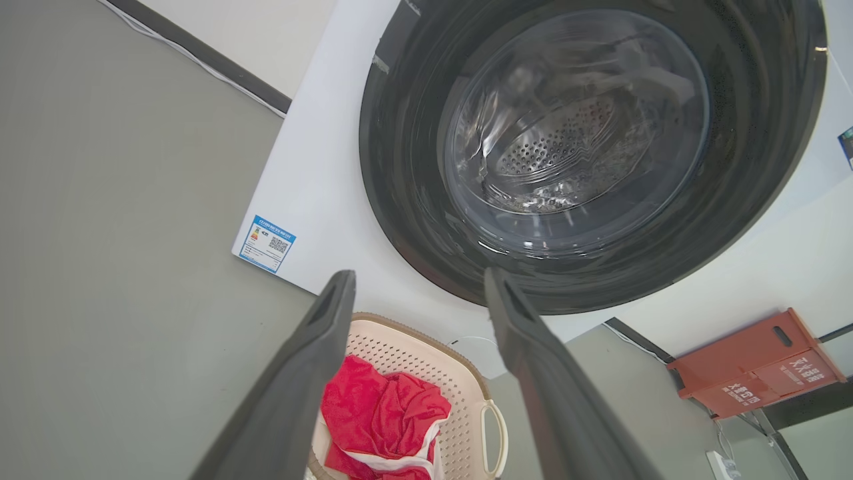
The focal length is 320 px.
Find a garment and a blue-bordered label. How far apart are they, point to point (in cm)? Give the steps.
Garment: at (386, 412), depth ≈ 50.3 cm
Blue-bordered label: at (268, 242), depth ≈ 54.8 cm
Gap across the image ≈ 33.5 cm
Depth gap = 54.8 − 50.3 = 4.5 cm
Distance = √(gap across the image² + depth gap²) = √(33.5² + 4.5²) = 33.8 cm
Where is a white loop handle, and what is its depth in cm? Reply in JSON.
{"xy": [490, 405], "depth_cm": 51.8}
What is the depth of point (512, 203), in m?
0.47
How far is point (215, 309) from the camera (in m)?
0.52
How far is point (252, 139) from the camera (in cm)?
82.1
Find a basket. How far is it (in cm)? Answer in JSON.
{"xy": [386, 344], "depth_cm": 54.2}
